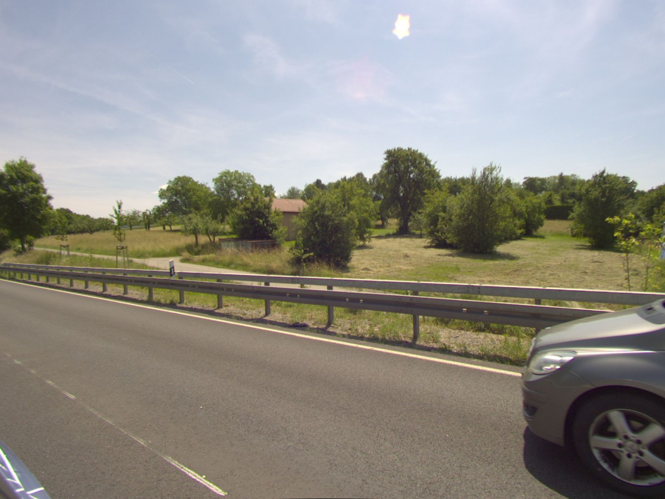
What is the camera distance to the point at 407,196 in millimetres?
66687

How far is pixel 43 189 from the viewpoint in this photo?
48347 mm

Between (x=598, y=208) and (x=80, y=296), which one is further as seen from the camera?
(x=598, y=208)

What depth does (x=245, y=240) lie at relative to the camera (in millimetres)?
36783

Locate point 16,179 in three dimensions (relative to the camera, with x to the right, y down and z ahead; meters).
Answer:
(-33.98, -7.25, 44.37)

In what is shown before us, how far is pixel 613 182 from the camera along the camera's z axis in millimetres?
43735

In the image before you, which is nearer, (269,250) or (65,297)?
(65,297)

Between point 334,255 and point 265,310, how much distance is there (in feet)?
56.1

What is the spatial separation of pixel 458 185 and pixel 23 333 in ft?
122

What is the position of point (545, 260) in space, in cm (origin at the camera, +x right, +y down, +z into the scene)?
(1695, 89, 3298)

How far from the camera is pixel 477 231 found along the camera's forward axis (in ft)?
121

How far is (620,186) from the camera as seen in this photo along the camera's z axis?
42745 mm

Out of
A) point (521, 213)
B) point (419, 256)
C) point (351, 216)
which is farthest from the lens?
point (521, 213)

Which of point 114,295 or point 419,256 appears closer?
point 114,295

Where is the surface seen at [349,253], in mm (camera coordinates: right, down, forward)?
(1222, 307, 28920)

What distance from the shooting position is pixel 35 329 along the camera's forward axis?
8528mm

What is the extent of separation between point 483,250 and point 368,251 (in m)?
11.4

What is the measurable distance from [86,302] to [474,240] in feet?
103

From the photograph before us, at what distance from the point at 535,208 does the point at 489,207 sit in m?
33.2

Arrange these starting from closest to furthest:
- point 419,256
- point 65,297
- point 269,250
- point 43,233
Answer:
point 65,297, point 269,250, point 419,256, point 43,233

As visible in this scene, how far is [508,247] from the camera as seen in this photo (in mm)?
45752

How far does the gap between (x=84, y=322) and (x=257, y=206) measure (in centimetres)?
2664

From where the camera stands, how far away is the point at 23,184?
4556cm
